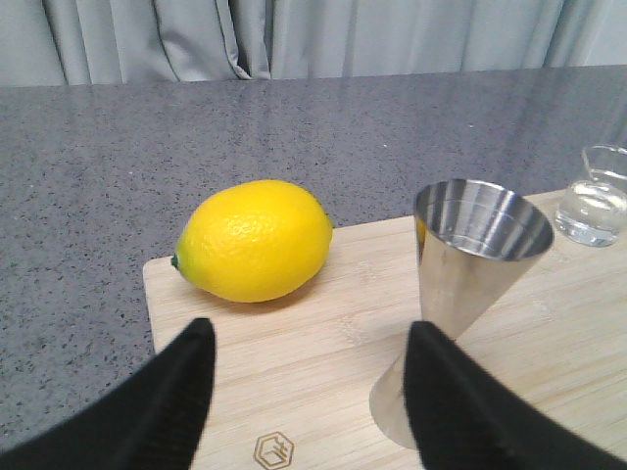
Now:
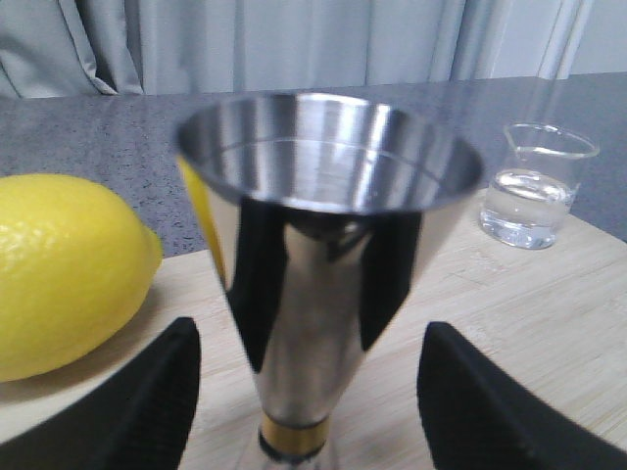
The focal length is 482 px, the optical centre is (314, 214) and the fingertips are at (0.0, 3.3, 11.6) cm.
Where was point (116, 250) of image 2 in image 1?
[318, 232]
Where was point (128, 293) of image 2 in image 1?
[321, 258]
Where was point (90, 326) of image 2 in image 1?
[302, 276]
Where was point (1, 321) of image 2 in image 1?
[264, 270]
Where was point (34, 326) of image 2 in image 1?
[279, 274]
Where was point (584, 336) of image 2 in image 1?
[621, 316]
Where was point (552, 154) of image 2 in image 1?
[620, 178]
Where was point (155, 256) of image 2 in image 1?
[330, 235]
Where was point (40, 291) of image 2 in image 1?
[284, 255]
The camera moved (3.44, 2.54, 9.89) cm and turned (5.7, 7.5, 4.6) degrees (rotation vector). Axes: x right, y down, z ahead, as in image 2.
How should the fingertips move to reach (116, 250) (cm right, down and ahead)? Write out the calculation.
In image 1: (318, 232)
Lens distortion: small
Without the rotation = (318, 232) rotated by (-5.7, -7.5, -4.6) degrees = (258, 283)
Shift in x = 258 - 116 = 142 px
Pixels from centre = 258 - 314 = -56 px
Depth = (focal length * move right - pixels from centre * move ahead) / shift = (482 * 3.44 - (-56) * 9.89) / 142 = (1658.08 - (-553.84)) / 142 = 2211.92 / 142 = 15.6 cm
Right of the camera = (x - centre x) * depth / focal length = (116 - 314) * 15.6 / 482 = -6.4 cm
Down from the camera = (y - centre y) * depth / focal length = (250 - 214) * 15.6 / 482 = 1.2 cm
Offset = (right, down, depth) - fingertips = (-6.4, 1.2, 15.6) - (0.0, 3.3, 11.6) = (-6.4, -2.1, 4.0) cm
If I closed now, would that point be between the fingertips? no
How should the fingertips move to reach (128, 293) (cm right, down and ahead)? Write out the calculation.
In image 1: (321, 258)
Lens distortion: small
Without the rotation = (321, 258) rotated by (-5.7, -7.5, -4.6) degrees = (263, 309)
Shift in x = 263 - 128 = 135 px
Pixels from centre = 263 - 314 = -51 px
Depth = (focal length * move right - pixels from centre * move ahead) / shift = (482 * 3.44 - (-51) * 9.89) / 135 = (1658.08 - (-504.39)) / 135 = 2162.47 / 135 = 16.0 cm
Right of the camera = (x - centre x) * depth / focal length = (128 - 314) * 16.0 / 482 = -6.2 cm
Down from the camera = (y - centre y) * depth / focal length = (293 - 214) * 16.0 / 482 = 2.6 cm
Offset = (right, down, depth) - fingertips = (-6.2, 2.6, 16.0) - (0.0, 3.3, 11.6) = (-6.2, -0.7, 4.4) cm
If I closed now, would that point be between the fingertips? no
